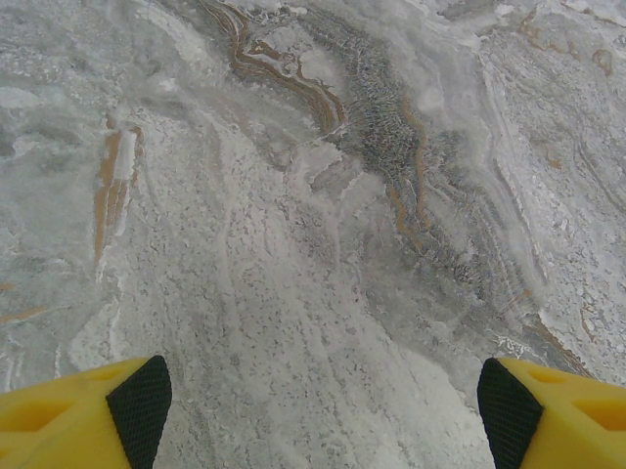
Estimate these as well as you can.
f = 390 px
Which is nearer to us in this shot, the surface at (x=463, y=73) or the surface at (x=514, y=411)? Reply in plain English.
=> The closer one is the surface at (x=514, y=411).
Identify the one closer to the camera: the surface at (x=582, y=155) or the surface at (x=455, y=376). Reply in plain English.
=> The surface at (x=455, y=376), I think.
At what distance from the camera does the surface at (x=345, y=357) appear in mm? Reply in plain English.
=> The surface at (x=345, y=357) sits about 142 mm away.
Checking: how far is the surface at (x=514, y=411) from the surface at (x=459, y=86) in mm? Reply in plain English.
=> That's roughly 152 mm.
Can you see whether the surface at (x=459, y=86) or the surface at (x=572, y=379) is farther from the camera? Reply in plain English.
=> The surface at (x=459, y=86) is further away.
